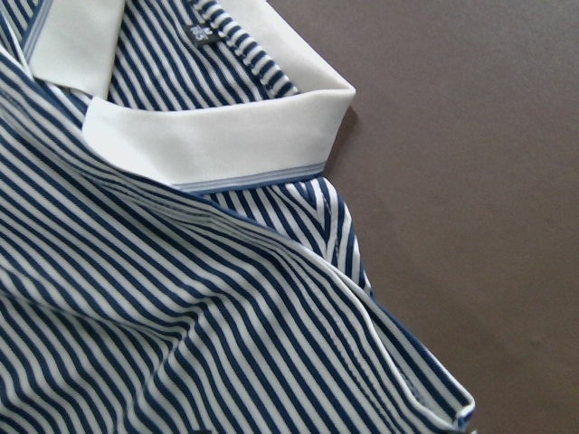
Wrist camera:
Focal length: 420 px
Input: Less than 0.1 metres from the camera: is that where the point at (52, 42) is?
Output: no
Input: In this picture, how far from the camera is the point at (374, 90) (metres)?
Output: 0.200 metres
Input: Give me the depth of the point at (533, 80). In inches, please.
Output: 7.6 inches
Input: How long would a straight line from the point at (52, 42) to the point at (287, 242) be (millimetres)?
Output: 161 millimetres
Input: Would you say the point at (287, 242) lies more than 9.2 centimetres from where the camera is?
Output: yes
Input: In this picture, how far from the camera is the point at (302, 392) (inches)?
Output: 6.7 inches
